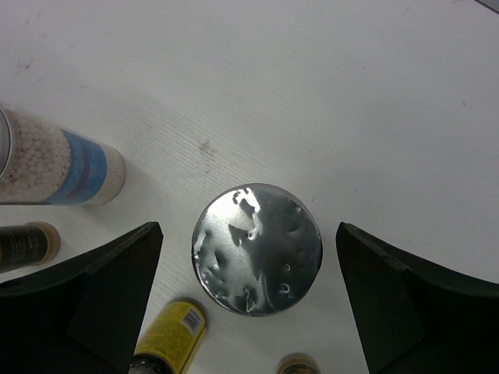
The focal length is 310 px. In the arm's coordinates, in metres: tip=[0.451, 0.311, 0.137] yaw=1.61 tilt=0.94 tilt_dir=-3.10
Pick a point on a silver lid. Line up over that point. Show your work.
Silver lid: at (256, 260)
Spot straight below the gripper: (246, 228)
Gap right in the image ≈ 0.005 m
Gap up in the image ≈ -0.012 m
Image right, in the arm's axes = (cos(yaw), sin(yaw)) = (cos(1.61), sin(1.61)) = (-0.039, 0.999)
Image up, in the arm's axes = (-sin(yaw), cos(yaw)) = (-0.999, -0.039)
Move = gap right · image right + gap up · image up = 0.005 · (-0.039, 0.999) + (-0.012) · (-0.999, -0.039) = (0.012, 0.005) m
Target = tip + move = (0.451, 0.311) + (0.012, 0.005) = (0.463, 0.316) m
Distance to move = √(0.012² + 0.005²) = 0.013 m
Lined up to begin with (within 0.02 m)? 0.013 < 0.02, so yes
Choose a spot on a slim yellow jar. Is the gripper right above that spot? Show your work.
Slim yellow jar: at (168, 336)
Spot straight below the gripper: (246, 228)
Gap right in the image ≈ -0.054 m
Gap up in the image ≈ -0.074 m
Image right, in the arm's axes = (cos(yaw), sin(yaw)) = (cos(1.61), sin(1.61)) = (-0.039, 0.999)
Image up, in the arm's axes = (-sin(yaw), cos(yaw)) = (-0.999, -0.039)
Move = gap right · image right + gap up · image up = -0.054 · (-0.039, 0.999) + (-0.074) · (-0.999, -0.039) = (0.076, -0.051) m
Target = tip + move = (0.451, 0.311) + (0.076, -0.051) = (0.527, 0.260) m
Distance to move = √(0.076² + (-0.051)²) = 0.092 m
Lined up (within 0.02 m)? 0.092 ≥ 0.02, so no
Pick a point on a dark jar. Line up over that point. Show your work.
Dark jar: at (23, 245)
Spot straight below the gripper: (246, 228)
Gap right in the image ≈ -0.177 m
Gap up in the image ≈ -0.017 m
Image right, in the arm's axes = (cos(yaw), sin(yaw)) = (cos(1.61), sin(1.61)) = (-0.039, 0.999)
Image up, in the arm's axes = (-sin(yaw), cos(yaw)) = (-0.999, -0.039)
Move = gap right · image right + gap up · image up = -0.177 · (-0.039, 0.999) + (-0.017) · (-0.999, -0.039) = (0.024, -0.176) m
Target = tip + move = (0.451, 0.311) + (0.024, -0.176) = (0.475, 0.135) m
Distance to move = √(0.024² + (-0.176)²) = 0.178 m
Lined up to begin with (within 0.02 m)? 0.178 ≥ 0.02, so no
